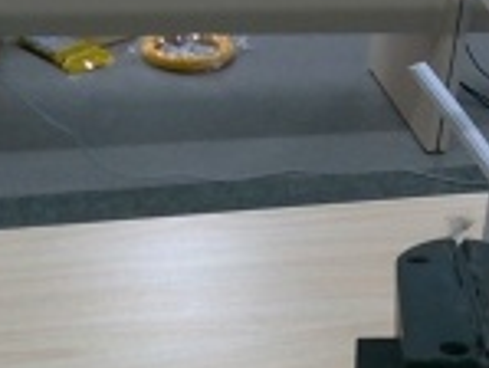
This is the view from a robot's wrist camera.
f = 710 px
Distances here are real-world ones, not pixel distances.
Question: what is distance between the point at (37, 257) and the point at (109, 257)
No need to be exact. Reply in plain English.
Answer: The point at (109, 257) lies at a distance from the point at (37, 257) of about 4 centimetres.

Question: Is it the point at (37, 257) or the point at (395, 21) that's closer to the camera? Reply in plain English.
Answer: Of the point at (37, 257) and the point at (395, 21), the one in front from the camera's view is the point at (37, 257).

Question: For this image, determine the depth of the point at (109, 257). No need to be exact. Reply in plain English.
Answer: The range from the camera to the point at (109, 257) is 44 centimetres.

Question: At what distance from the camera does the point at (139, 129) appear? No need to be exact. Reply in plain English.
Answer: The camera's distance to the point at (139, 129) comes out to 197 centimetres.

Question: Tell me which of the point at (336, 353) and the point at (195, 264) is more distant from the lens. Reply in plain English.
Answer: Measured from the camera, the farther of the point at (336, 353) and the point at (195, 264) is the point at (195, 264).

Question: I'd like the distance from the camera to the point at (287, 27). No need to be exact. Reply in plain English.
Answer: From the viewpoint of this photo, the point at (287, 27) is 164 centimetres away.

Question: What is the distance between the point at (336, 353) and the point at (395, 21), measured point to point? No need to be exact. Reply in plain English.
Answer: The Euclidean distance from the point at (336, 353) to the point at (395, 21) measures 140 centimetres.

